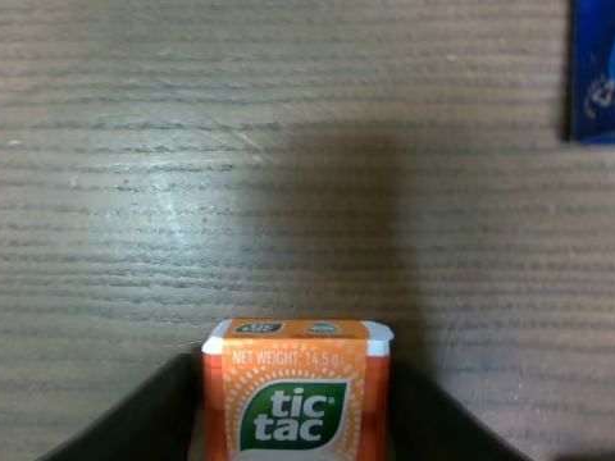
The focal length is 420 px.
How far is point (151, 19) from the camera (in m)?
0.091
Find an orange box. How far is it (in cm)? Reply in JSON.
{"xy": [297, 372], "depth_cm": 8.0}
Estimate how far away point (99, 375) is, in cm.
9.8
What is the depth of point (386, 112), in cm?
9.4
